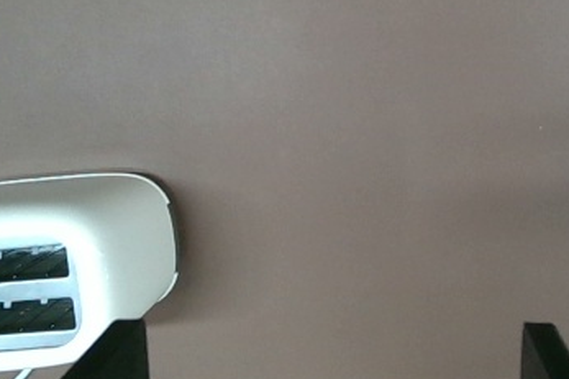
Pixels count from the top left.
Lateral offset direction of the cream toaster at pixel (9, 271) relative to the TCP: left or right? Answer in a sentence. Compared with the jaws, the cream toaster at pixel (9, 271) is off to the left.
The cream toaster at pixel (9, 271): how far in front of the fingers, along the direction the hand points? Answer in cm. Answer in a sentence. Along the tool axis, the cream toaster at pixel (9, 271) sits beyond the tool tip by 33 cm.
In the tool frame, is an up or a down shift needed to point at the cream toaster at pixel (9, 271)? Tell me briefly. Shift down.
